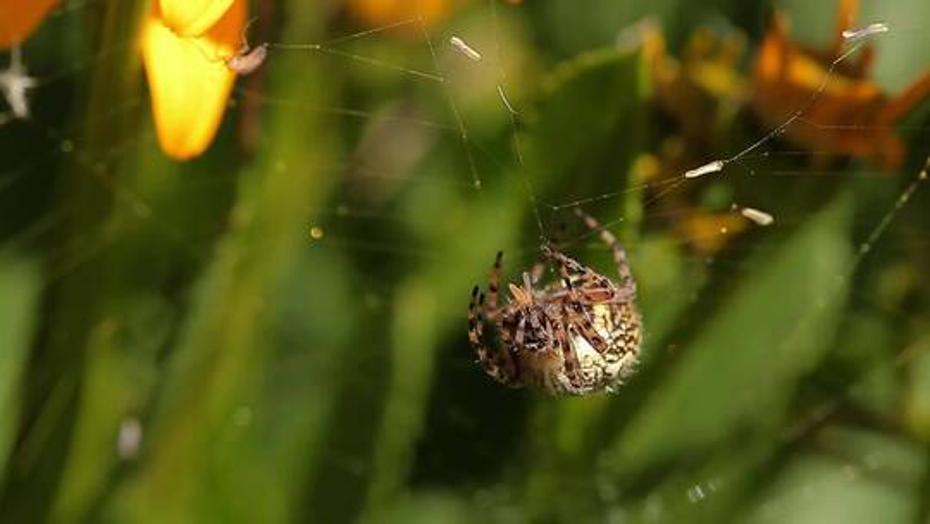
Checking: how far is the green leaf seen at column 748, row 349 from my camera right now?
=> 316 mm
